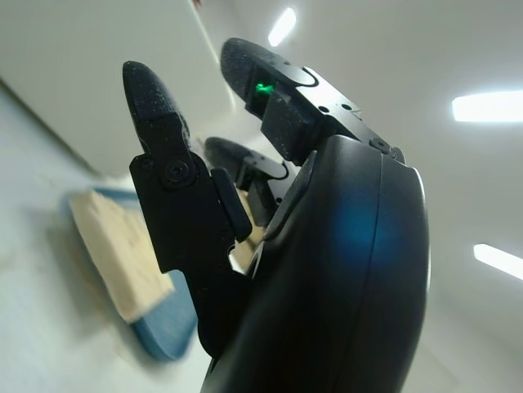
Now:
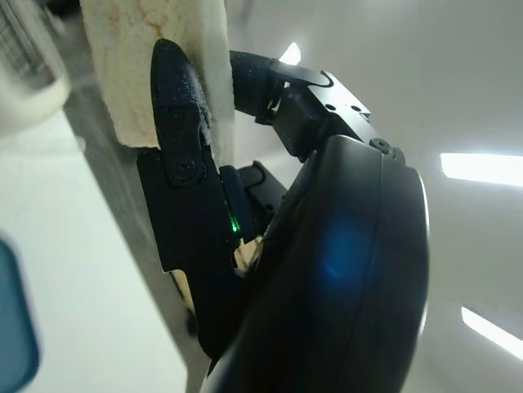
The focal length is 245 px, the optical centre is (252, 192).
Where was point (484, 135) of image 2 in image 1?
[488, 75]
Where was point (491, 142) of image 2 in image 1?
[496, 82]
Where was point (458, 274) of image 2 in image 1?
[471, 212]
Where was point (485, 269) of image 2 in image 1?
[497, 204]
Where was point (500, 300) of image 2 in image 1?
[513, 231]
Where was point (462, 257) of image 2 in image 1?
[474, 196]
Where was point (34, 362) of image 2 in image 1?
hidden
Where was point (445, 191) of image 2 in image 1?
[455, 135]
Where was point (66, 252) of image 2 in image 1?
hidden
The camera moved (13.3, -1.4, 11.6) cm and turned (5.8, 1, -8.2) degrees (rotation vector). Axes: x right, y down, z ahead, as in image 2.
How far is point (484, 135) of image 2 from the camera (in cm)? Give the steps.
Same point in image 1: (488, 75)
Lens distortion: too large to triangulate
Depth: about 155.6 cm
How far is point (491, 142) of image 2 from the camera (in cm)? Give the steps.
Same point in image 1: (496, 82)
Lens distortion: too large to triangulate
Depth: about 153.6 cm
